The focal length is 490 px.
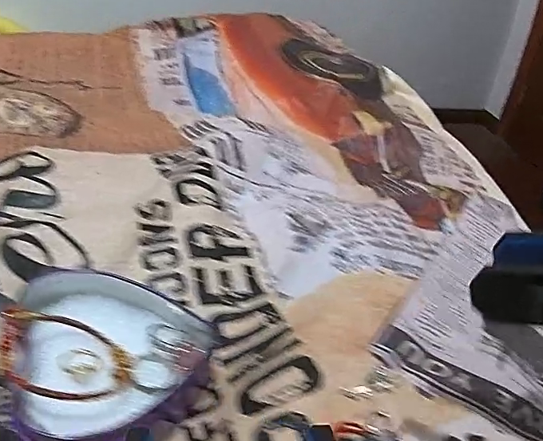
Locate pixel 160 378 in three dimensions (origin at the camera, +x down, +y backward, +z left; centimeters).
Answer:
(7.0, -20.8, 5.0)

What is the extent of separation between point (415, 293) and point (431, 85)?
1.892 metres

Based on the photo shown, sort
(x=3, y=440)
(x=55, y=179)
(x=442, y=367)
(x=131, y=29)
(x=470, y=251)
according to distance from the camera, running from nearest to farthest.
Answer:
(x=3, y=440) < (x=442, y=367) < (x=55, y=179) < (x=470, y=251) < (x=131, y=29)

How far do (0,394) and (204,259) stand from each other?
146 mm

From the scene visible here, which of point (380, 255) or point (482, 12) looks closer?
point (380, 255)

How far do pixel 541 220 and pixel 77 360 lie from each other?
1.789 metres

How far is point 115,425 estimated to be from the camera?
6.83 inches

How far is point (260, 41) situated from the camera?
0.708 metres

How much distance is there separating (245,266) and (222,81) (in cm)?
42.5

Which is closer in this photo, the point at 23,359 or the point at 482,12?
the point at 23,359

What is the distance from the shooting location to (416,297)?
294 mm

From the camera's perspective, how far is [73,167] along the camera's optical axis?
364 millimetres

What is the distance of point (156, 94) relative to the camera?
0.624 metres

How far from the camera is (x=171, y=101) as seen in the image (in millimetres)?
615

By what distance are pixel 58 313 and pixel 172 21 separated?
632mm

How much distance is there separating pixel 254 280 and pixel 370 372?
10.9 cm

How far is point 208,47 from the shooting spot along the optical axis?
69.9 centimetres

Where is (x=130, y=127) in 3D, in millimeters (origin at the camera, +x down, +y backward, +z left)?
(-100, -491, 143)

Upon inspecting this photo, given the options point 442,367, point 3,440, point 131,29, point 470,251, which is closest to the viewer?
point 3,440

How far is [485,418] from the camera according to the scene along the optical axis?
207 mm

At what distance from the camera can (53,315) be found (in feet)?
0.737

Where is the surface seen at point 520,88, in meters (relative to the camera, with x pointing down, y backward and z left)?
(-0.645, -1.974, -1.118)

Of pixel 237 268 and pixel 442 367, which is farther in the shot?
pixel 237 268
